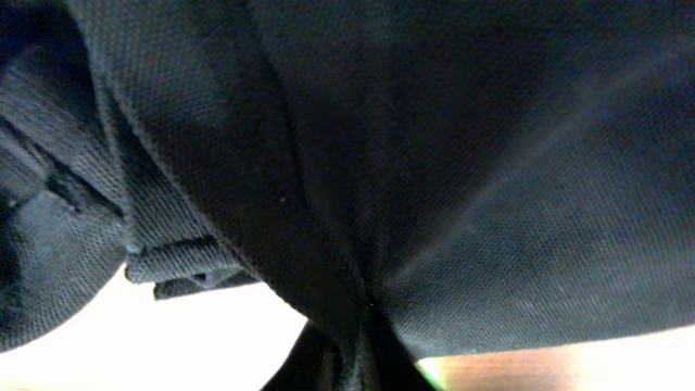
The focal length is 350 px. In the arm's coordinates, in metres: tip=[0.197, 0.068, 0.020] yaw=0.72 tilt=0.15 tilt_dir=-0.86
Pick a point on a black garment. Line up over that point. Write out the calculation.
Black garment: at (414, 159)
Spot straight below the gripper: (344, 243)
Offset right in the image: about 0.019 m
Offset up in the image: about 0.037 m
Image right, in the arm's axes = (cos(yaw), sin(yaw)) = (cos(0.72), sin(0.72)) = (0.752, 0.659)
Image up, in the arm's axes = (-sin(yaw), cos(yaw)) = (-0.659, 0.752)
Move = offset right * image right + offset up * image up = 0.019 * (0.752, 0.659) + 0.037 * (-0.659, 0.752) = (-0.010, 0.040) m
Goal = tip + move = (0.197, 0.068) + (-0.010, 0.040) = (0.187, 0.108) m
Distance to move = sqrt((-0.010)^2 + 0.040^2) = 0.041 m
Already lined up (within 0.02 m)? 0.041 >= 0.02, so no
